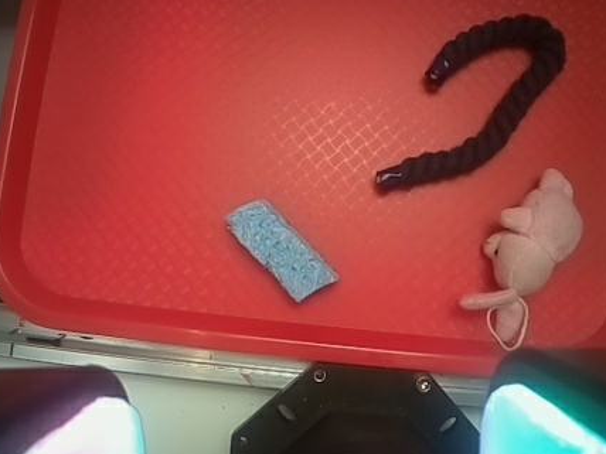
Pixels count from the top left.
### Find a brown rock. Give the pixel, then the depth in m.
There isn't a brown rock in this view.

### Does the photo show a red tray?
Yep

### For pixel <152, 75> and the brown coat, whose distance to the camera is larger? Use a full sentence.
No brown coat in view, so I can't say.

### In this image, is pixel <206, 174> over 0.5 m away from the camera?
Nope

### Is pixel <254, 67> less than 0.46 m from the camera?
Yep

